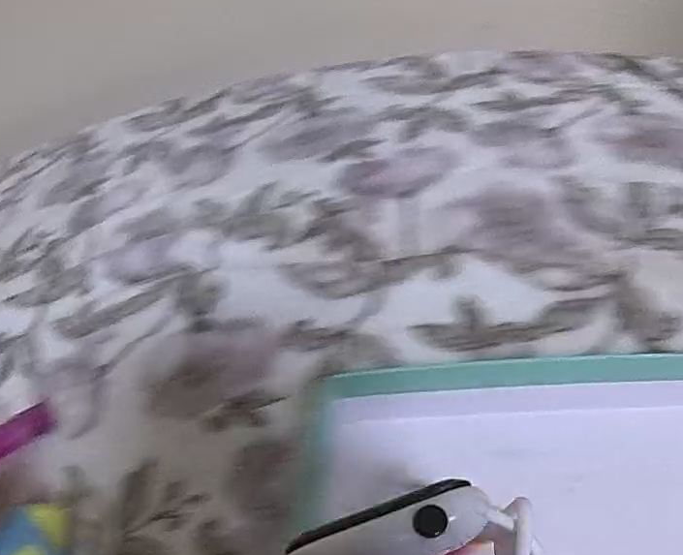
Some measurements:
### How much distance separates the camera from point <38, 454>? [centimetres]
approx. 27.3 cm

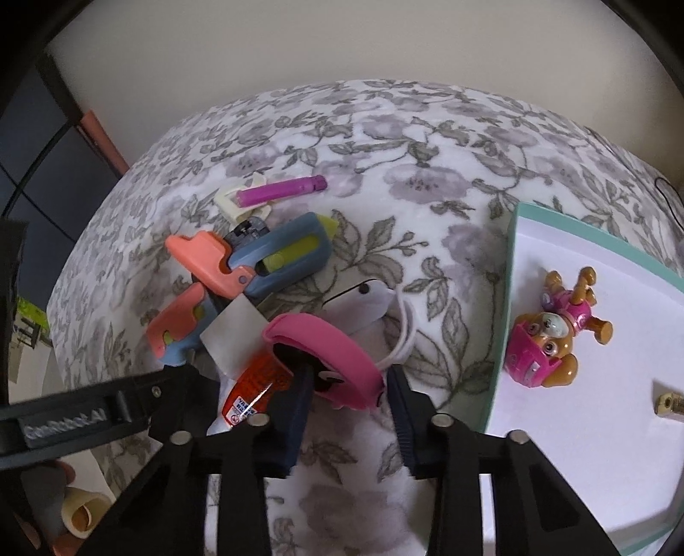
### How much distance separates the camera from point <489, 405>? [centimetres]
approx. 10.5 cm

